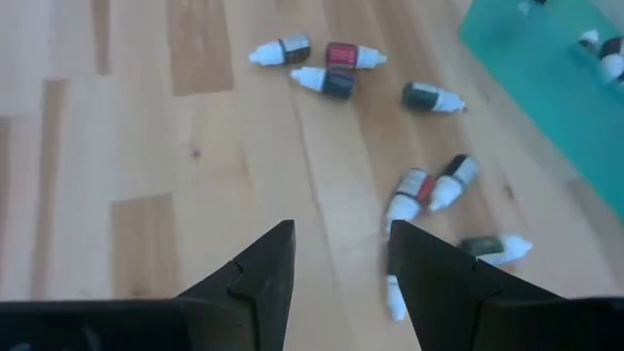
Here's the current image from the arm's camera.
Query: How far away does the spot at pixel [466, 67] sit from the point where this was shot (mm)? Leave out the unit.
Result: 278
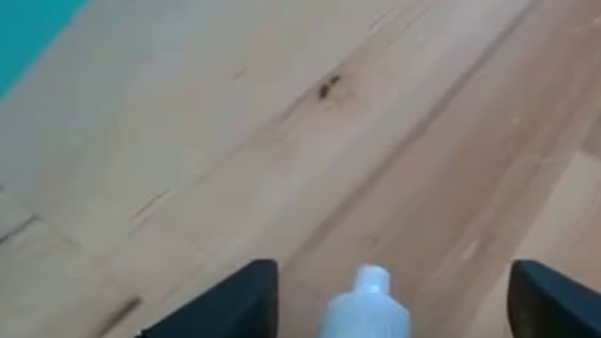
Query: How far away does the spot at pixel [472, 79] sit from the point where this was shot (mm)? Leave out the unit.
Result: 130
